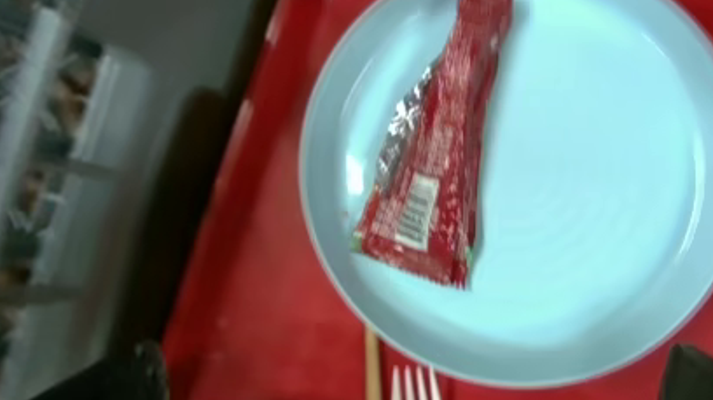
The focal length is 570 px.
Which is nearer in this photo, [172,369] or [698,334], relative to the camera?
[698,334]

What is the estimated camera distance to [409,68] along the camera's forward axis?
258mm

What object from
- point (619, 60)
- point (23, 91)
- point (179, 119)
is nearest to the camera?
point (23, 91)

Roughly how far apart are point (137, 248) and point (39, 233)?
0.053 meters

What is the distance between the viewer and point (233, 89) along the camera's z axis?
29.0cm

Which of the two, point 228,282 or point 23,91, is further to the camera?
point 228,282

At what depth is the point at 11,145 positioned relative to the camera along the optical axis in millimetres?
201

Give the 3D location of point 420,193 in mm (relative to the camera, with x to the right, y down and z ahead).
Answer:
(28, -3, 247)

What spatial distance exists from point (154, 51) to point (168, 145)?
46 mm

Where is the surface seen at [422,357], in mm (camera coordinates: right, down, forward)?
(29, 67, 244)

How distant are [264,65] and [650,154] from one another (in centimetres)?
17.8

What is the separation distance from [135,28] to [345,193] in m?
0.111

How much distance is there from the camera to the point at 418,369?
0.256 m

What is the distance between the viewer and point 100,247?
253 mm

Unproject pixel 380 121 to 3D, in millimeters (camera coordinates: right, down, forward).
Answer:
(12, -37, 262)

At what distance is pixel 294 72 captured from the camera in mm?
278

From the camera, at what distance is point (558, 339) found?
0.777 feet

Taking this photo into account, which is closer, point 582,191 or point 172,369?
point 582,191

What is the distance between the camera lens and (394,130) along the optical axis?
0.255 meters

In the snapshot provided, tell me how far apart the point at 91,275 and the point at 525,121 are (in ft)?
0.650

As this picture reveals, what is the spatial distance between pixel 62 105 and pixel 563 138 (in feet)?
0.653

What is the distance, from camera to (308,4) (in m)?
0.273

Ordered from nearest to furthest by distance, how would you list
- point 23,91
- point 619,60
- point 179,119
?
1. point 23,91
2. point 619,60
3. point 179,119
